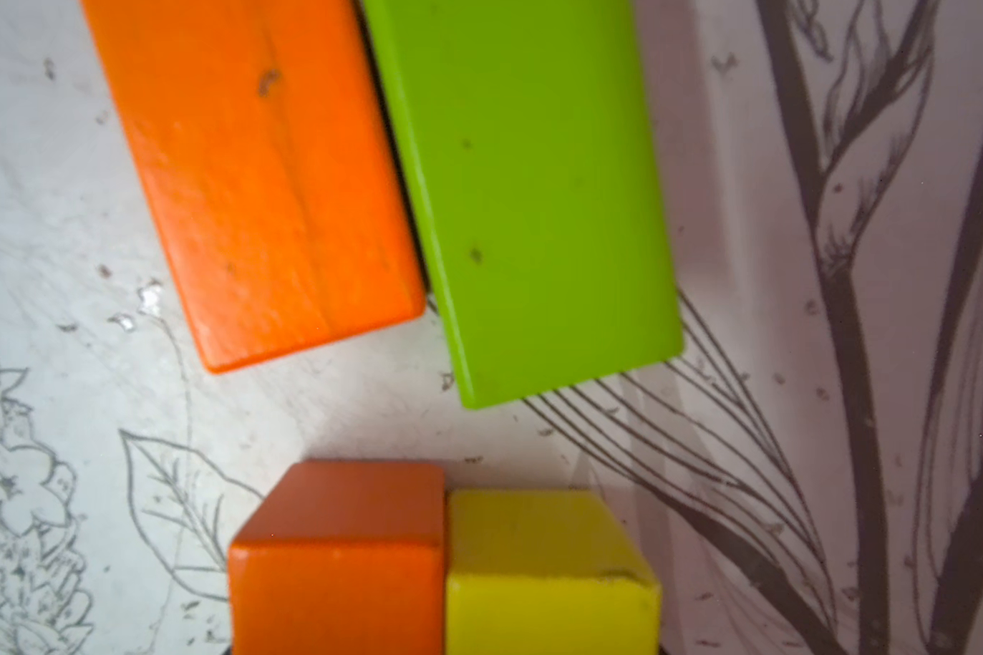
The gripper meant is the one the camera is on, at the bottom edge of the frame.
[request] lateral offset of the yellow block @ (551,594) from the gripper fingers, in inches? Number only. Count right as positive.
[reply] 0.6
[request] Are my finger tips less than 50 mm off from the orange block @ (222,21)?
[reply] no
